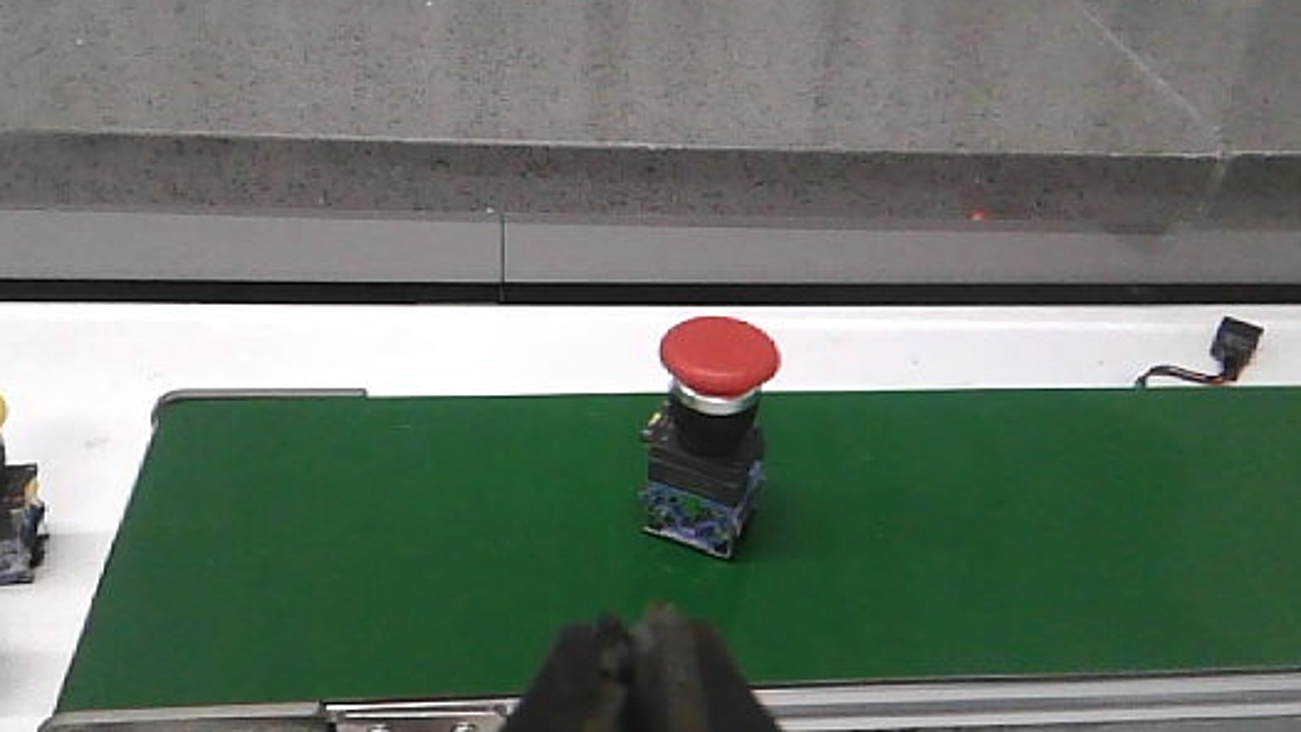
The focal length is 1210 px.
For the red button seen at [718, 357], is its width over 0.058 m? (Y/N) N
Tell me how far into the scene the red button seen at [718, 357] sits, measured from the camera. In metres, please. 0.380
